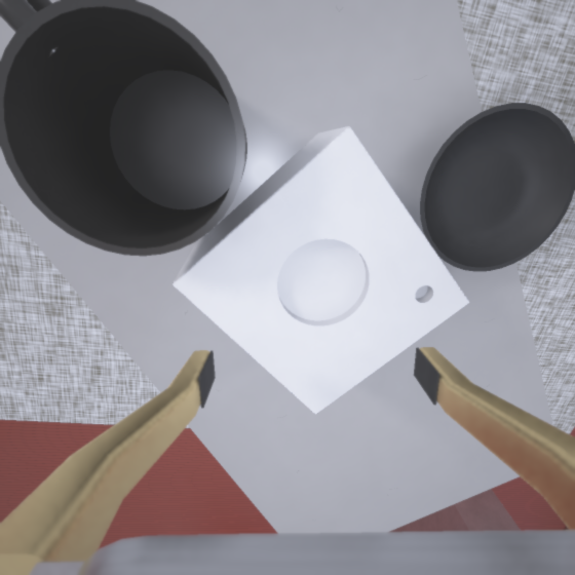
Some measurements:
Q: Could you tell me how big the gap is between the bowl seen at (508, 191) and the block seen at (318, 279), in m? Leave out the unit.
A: 0.012
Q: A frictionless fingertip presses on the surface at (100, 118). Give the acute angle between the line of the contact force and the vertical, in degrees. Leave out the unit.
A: 90
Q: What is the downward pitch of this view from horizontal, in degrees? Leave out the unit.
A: 67
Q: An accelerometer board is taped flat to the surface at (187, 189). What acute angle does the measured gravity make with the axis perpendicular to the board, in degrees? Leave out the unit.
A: 0
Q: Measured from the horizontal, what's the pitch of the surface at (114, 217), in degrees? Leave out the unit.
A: 90
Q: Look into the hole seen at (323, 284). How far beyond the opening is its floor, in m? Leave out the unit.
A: 0.006
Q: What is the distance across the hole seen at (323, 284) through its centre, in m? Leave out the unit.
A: 0.046
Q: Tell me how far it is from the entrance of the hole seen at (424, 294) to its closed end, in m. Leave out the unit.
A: 0.006
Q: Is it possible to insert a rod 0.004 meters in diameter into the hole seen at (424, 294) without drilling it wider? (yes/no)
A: Yes.
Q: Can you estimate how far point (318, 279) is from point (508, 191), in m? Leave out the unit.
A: 0.156
